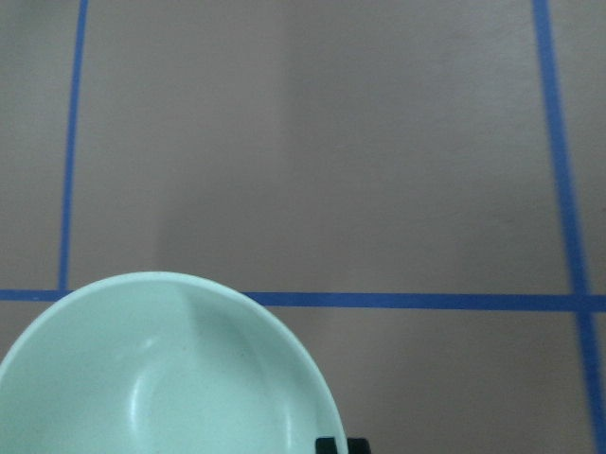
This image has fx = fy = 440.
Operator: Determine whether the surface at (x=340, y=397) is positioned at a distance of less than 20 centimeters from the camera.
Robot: no
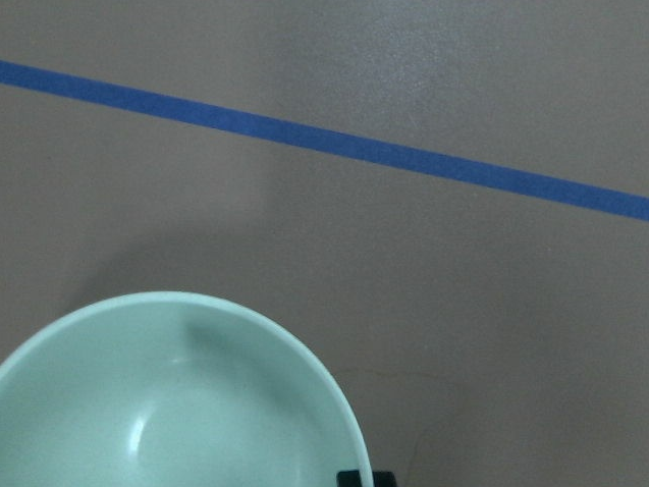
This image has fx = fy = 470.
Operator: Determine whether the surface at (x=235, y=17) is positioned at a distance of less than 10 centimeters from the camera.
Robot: no
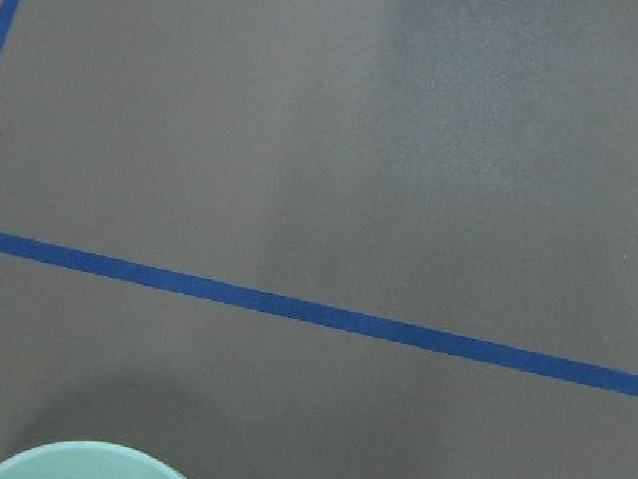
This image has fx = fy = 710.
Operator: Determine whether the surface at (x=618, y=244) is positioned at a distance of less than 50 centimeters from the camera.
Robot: yes
